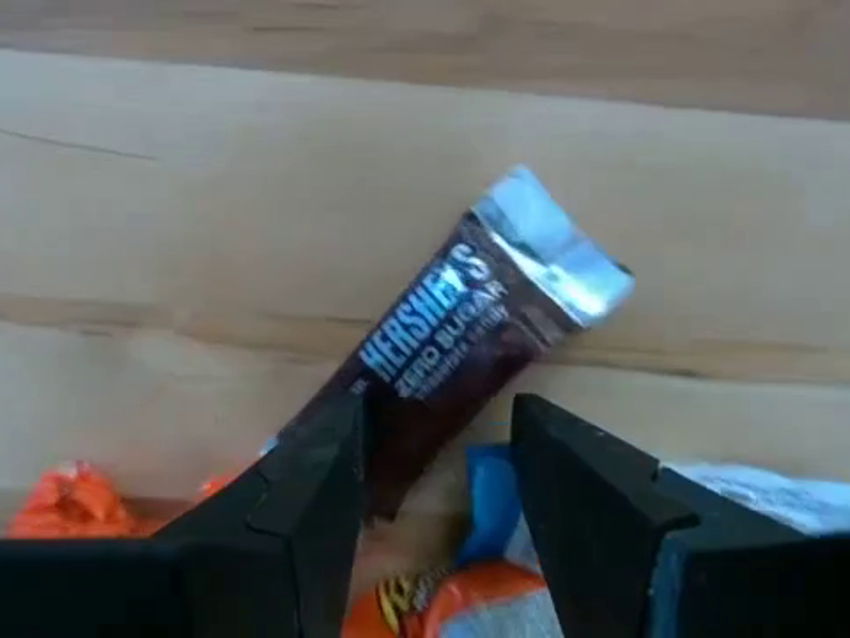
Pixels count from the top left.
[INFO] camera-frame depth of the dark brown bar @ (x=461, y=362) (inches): 4.0
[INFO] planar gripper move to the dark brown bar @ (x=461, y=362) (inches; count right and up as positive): (+0.1, +0.5)
